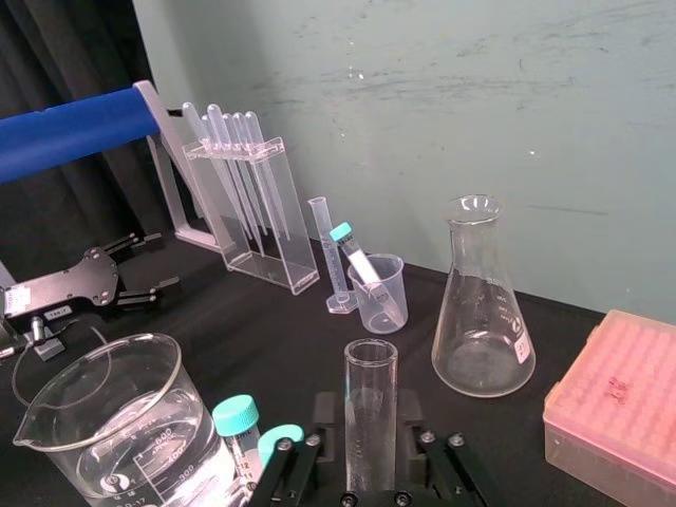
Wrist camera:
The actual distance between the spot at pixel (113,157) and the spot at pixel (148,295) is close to 62.5 cm.
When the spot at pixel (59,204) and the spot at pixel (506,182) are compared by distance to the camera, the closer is the spot at pixel (506,182).
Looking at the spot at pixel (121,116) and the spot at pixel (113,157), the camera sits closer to the spot at pixel (121,116).
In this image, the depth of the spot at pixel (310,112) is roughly 93.0 cm.
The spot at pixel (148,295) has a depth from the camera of 40.1 cm.
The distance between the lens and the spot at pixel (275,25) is 87.7 cm.
